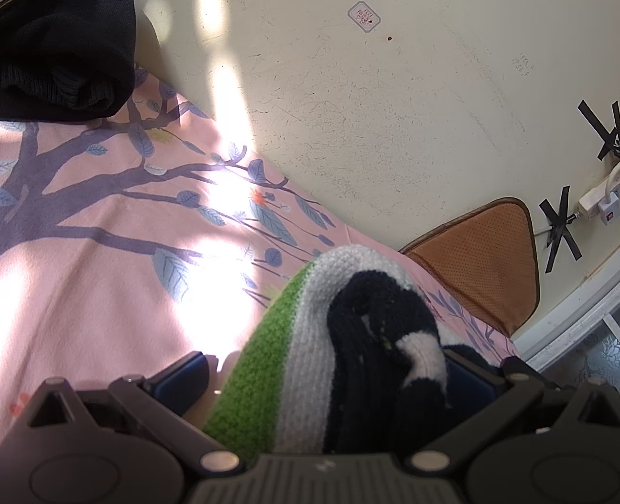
the spot at <378, 244> or the spot at <209, 87> in front = spot at <209, 87>
less depth (the spot at <324, 101> vs the spot at <540, 224>) = spot at <324, 101>
the spot at <146, 125> depth estimate (metres) = 0.28
extra camera distance the spot at <574, 37> compared to the spot at <48, 147> (metres) = 0.16
spatial distance the spot at <324, 101> to the spot at <209, 87> (metres) = 0.13
real distance the spot at <146, 125> to the spot at <378, 244> (metres) = 0.33
range the spot at <574, 37> to the spot at <48, 147> (metres) = 0.60
